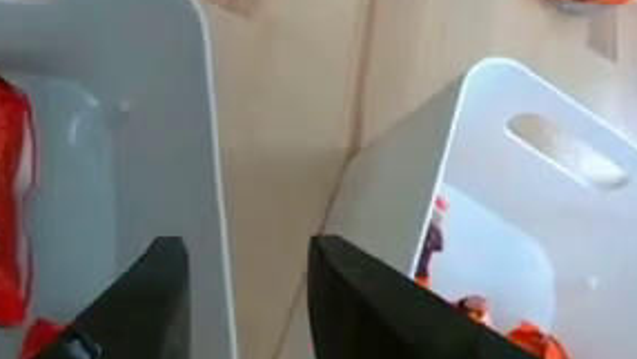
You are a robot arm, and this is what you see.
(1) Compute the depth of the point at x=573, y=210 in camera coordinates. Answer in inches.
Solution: 13.4 inches
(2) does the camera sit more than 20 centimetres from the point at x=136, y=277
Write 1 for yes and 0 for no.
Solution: 0
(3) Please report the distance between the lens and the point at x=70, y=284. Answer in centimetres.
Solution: 24.7 centimetres
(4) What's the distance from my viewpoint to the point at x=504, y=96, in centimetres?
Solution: 29.1 centimetres
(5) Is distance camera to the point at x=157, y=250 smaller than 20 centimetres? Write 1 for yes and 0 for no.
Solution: 1
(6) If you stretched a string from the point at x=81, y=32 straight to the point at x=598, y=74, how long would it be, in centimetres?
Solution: 31.1 centimetres
